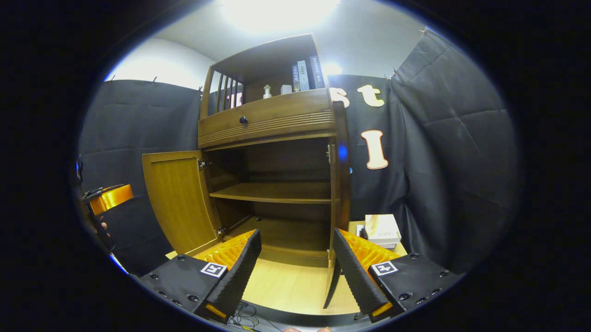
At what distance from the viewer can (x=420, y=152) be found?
0.46 m

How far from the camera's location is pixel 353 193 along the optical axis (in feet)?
1.81

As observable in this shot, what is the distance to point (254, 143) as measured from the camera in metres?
0.29

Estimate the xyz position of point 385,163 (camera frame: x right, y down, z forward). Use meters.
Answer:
(0.367, -0.029, 0.529)

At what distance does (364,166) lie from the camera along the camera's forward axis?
21.44 inches

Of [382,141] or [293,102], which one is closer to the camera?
[293,102]

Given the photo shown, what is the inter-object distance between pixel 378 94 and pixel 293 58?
0.47m

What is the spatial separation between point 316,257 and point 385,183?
0.43m

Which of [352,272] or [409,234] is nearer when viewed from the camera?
[352,272]

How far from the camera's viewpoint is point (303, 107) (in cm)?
25.0

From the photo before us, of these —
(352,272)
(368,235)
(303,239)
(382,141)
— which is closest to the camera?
(352,272)

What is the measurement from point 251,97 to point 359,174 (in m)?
0.56

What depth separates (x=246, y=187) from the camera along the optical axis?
0.43 metres

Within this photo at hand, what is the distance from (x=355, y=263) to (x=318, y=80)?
387 mm

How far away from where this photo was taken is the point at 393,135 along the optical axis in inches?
20.86

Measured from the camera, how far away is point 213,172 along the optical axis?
0.39m

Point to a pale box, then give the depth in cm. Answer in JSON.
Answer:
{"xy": [382, 230], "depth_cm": 25.1}

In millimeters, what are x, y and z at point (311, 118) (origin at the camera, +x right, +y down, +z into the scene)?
(27, -103, 249)
